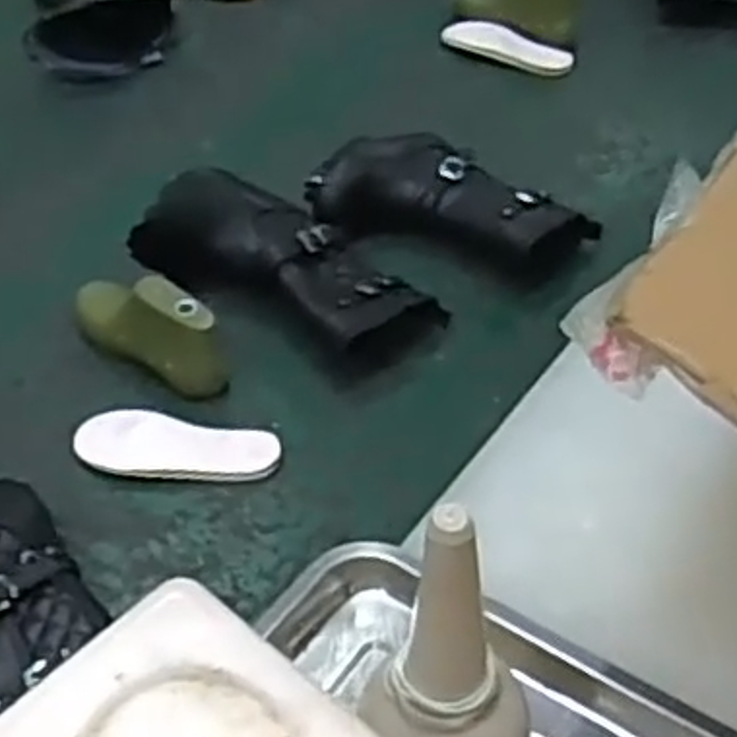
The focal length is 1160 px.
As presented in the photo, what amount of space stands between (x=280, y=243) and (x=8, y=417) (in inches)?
10.09

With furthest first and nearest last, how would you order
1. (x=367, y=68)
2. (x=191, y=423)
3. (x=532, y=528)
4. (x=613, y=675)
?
(x=367, y=68) → (x=191, y=423) → (x=532, y=528) → (x=613, y=675)

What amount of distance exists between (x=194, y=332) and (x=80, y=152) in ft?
1.130

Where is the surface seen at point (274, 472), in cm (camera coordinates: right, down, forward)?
(-6.6, 7.3, 81.1)

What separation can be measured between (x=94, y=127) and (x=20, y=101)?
9.7cm

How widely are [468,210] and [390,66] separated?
0.329 metres

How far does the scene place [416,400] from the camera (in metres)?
0.863

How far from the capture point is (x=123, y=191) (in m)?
1.051

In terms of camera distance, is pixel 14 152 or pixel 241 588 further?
pixel 14 152

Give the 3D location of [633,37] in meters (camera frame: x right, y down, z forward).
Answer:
(0.285, -0.355, 1.265)

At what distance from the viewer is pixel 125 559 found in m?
0.757

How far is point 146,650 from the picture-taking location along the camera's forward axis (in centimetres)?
44.9

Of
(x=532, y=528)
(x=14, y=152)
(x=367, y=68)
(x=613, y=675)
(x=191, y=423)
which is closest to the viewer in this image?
(x=613, y=675)

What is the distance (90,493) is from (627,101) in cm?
69.0

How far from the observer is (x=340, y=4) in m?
1.341

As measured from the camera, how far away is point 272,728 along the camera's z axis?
1.411ft

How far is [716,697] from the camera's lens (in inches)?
25.14

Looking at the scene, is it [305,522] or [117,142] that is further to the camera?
[117,142]

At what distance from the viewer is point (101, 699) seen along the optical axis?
433 millimetres

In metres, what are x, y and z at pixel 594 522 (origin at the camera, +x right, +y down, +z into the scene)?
(0.143, 0.098, 0.729)

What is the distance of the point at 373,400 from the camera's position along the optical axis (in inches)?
34.08

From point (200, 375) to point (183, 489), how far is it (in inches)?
3.63

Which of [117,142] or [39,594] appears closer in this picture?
[39,594]
